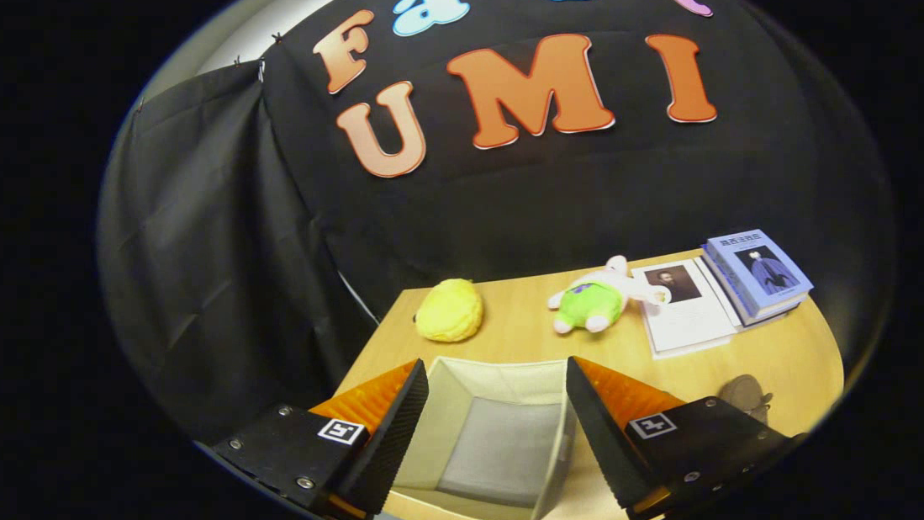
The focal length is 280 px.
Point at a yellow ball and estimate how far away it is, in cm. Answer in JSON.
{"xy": [451, 308], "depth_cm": 58.7}
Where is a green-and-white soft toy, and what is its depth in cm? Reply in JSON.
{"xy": [590, 304], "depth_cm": 45.1}
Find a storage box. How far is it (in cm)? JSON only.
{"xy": [489, 395], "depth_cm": 40.4}
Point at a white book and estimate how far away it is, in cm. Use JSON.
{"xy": [691, 323], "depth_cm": 39.0}
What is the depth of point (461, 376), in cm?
38.2
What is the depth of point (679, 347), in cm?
36.4
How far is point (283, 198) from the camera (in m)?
0.797
